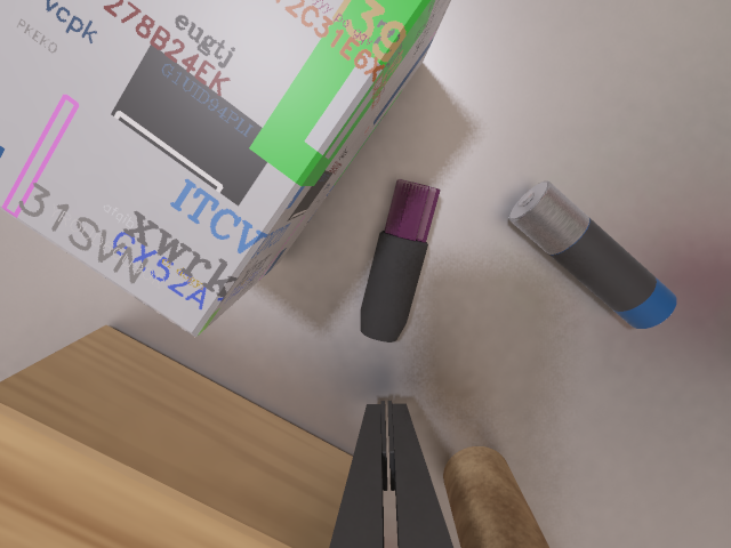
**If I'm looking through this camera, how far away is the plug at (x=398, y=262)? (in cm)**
11

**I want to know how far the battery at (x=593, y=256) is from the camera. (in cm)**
11

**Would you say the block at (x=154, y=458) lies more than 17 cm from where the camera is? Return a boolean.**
False

